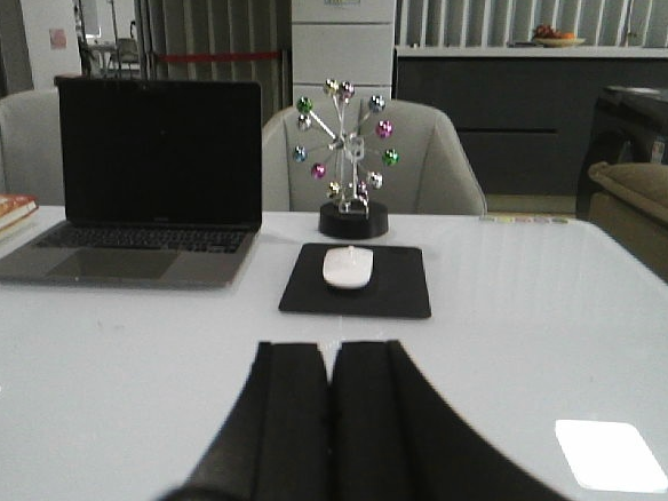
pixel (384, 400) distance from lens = 9.9 centimetres
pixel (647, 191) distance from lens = 143.7 centimetres
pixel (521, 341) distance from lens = 55.4 centimetres
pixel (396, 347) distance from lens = 11.4 centimetres
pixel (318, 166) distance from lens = 85.6 centimetres
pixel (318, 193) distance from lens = 102.8 centimetres
